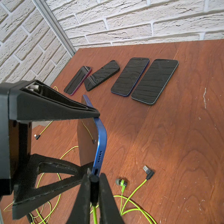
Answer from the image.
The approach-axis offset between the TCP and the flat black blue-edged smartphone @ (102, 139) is 0.028 m.
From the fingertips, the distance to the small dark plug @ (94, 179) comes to 0.014 m.
